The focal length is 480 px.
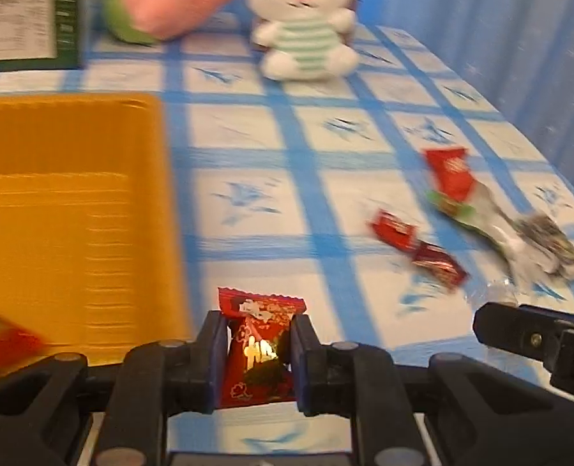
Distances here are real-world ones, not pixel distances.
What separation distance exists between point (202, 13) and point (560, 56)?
0.755m

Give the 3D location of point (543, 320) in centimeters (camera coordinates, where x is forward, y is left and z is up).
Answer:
(15.8, -9.6, -3.3)

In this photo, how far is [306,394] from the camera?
0.099 metres

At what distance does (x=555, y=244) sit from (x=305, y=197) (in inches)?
9.60

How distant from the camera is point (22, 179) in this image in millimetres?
368

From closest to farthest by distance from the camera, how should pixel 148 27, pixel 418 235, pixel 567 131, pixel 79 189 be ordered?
1. pixel 79 189
2. pixel 418 235
3. pixel 148 27
4. pixel 567 131

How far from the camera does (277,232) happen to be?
1.260ft

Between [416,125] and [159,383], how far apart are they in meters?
0.524

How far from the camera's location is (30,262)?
31.0 cm

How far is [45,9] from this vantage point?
1.484 ft

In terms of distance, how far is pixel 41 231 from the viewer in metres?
0.333

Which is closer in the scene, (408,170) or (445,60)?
(408,170)

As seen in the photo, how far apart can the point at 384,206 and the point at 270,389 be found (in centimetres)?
31.7

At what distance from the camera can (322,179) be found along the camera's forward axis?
0.442m

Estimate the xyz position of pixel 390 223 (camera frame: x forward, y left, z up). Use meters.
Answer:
(0.389, -0.086, 0.007)

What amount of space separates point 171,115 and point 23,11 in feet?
0.746

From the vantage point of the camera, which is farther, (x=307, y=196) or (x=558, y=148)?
(x=558, y=148)

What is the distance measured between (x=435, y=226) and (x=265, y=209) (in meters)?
0.157

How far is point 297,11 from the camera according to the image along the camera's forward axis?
51.8 centimetres

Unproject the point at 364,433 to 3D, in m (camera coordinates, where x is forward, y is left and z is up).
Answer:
(0.070, -0.012, -0.032)

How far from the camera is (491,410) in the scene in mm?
73

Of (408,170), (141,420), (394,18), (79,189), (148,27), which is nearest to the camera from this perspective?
(141,420)

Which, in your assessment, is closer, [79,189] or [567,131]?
[79,189]
